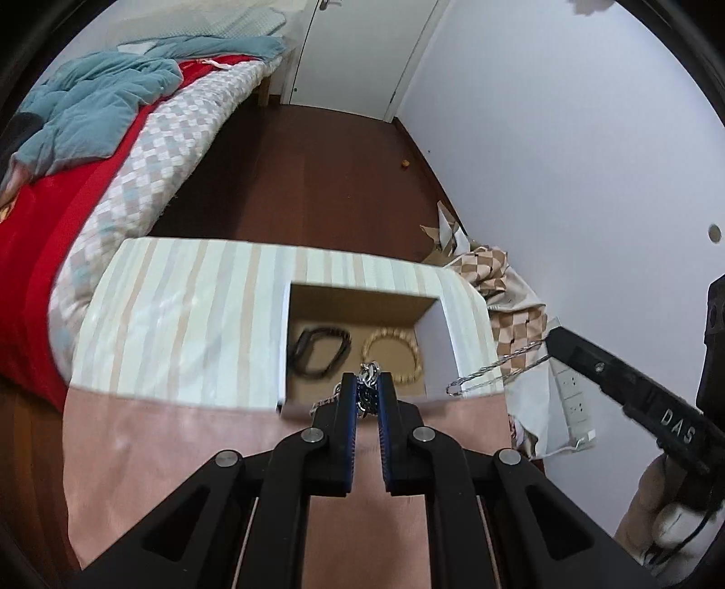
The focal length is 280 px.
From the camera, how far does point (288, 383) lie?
272mm

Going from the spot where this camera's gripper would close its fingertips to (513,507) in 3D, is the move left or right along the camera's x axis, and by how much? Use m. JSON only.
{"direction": "right", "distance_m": 0.036}

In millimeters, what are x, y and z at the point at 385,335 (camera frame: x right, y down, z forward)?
(25, 33, 337)

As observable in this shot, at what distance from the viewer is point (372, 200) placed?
4.043 feet

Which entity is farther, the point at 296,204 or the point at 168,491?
the point at 296,204

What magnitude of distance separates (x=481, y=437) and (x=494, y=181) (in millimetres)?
1056

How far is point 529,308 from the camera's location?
729 mm

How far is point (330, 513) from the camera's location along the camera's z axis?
0.22 metres

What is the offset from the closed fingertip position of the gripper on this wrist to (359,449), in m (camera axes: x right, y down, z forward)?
(-0.005, 0.112, 0.131)

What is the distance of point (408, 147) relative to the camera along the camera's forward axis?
1.71m

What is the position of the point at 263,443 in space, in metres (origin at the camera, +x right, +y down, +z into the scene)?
(-0.098, 0.132, 0.235)

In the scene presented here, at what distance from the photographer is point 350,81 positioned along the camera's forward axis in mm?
1569

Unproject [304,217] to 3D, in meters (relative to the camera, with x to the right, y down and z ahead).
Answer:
(-0.237, -0.354, 1.035)

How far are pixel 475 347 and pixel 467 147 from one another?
1.18 m

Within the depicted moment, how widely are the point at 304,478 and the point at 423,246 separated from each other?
3.898 feet

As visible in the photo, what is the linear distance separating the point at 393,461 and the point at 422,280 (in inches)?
14.13

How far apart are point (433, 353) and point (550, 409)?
2.295 ft

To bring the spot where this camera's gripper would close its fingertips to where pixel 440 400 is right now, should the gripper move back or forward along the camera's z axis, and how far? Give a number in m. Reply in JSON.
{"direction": "forward", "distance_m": 0.122}

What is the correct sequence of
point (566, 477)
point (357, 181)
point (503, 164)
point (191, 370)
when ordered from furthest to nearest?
point (357, 181), point (503, 164), point (566, 477), point (191, 370)

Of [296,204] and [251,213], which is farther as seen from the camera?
[296,204]

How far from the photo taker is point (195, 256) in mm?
312

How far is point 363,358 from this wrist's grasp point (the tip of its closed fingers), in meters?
0.18

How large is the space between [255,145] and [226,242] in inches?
48.78

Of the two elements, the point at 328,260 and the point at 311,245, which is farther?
the point at 311,245

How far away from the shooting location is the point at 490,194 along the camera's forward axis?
1.02m

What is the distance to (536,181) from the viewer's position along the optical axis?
778mm

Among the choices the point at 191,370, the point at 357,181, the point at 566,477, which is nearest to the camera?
the point at 191,370
